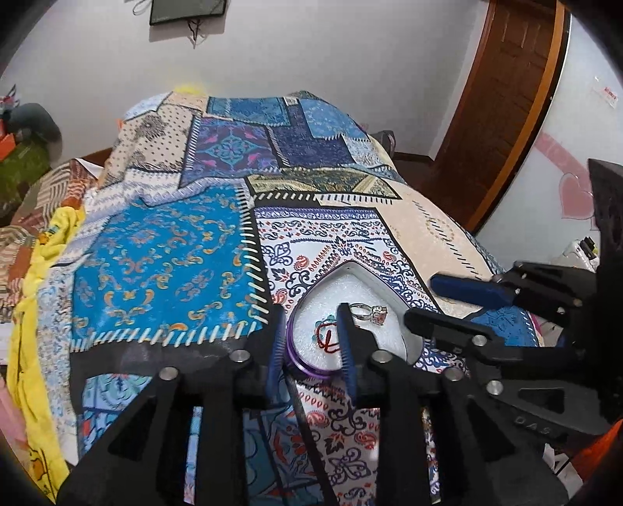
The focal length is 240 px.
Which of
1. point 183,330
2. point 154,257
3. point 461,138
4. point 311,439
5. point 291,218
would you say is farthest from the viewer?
point 461,138

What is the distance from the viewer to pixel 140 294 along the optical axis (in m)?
0.17

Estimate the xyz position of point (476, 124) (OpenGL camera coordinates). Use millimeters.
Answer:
(1331, 1030, -1406)

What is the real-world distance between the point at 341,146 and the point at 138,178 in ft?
1.67

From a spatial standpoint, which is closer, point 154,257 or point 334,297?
point 334,297

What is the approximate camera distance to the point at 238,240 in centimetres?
23.4

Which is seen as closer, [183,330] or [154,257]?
[183,330]

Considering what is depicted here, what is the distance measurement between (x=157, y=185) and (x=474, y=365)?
488mm

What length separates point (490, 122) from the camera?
1.27 meters

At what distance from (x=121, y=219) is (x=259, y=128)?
17.31 inches

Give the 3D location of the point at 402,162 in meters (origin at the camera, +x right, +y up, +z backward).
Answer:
(0.800, 0.789, -1.932)

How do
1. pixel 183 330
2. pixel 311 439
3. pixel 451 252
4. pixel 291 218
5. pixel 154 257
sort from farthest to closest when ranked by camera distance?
pixel 451 252
pixel 291 218
pixel 154 257
pixel 183 330
pixel 311 439

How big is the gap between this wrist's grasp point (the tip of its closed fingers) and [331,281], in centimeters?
6.3

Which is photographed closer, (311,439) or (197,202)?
(311,439)

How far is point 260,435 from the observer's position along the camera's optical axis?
0.12 metres

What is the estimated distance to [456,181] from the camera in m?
1.72

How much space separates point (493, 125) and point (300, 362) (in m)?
2.06

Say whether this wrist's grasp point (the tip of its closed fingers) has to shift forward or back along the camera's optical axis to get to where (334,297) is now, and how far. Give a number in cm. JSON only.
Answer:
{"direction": "forward", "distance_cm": 5.2}

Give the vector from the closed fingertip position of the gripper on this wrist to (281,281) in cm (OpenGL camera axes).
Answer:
(-2.8, 0.7, -8.8)

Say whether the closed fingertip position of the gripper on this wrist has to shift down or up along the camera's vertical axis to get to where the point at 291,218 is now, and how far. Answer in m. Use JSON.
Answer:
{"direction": "up", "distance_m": 0.071}

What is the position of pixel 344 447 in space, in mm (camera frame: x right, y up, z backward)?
(22, -138, -125)

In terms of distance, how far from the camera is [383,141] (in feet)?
4.83

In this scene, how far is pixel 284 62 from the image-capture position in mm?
1064

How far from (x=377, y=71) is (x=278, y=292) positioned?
67.08 inches

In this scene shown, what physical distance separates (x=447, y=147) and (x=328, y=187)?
2.04 meters

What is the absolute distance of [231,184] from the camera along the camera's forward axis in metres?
0.34

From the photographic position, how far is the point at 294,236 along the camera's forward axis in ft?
0.82
